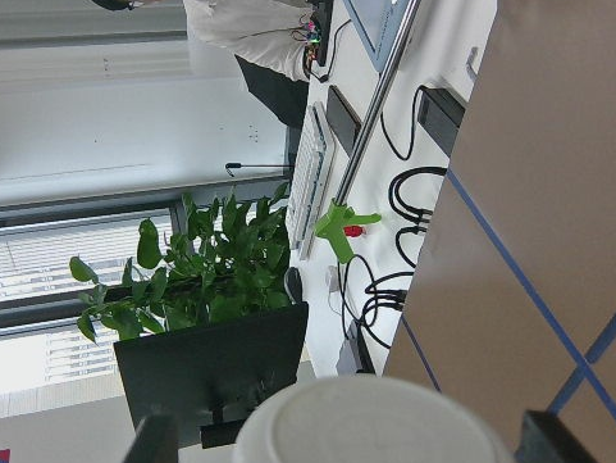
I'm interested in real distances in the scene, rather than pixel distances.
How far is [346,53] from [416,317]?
53.3 cm

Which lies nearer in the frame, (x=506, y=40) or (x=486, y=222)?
(x=506, y=40)

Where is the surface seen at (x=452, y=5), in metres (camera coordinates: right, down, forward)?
(0.171, -0.266, 0.697)

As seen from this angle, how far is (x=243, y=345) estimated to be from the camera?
101.6 centimetres

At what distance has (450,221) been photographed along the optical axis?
2.044 ft

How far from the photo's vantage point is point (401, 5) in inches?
29.59

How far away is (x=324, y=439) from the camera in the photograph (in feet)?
0.376

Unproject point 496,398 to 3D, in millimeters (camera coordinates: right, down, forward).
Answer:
(182, 161, 585)

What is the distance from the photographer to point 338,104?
1103mm

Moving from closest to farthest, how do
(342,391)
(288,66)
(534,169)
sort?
(342,391) → (534,169) → (288,66)

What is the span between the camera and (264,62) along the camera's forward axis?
1.623m

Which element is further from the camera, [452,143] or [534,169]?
[452,143]

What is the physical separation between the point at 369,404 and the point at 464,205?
493mm

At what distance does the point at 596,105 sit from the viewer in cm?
40.6

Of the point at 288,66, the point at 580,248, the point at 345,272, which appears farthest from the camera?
the point at 288,66

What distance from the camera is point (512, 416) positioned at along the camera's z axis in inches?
22.11

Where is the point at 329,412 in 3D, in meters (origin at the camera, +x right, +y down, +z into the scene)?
(0.004, 0.036, 0.120)

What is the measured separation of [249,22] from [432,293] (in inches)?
40.98

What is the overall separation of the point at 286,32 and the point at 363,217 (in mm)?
781

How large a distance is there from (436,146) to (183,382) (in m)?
0.592

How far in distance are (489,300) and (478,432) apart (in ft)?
1.565

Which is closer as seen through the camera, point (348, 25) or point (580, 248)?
point (580, 248)

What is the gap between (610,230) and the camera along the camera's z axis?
1.346 feet
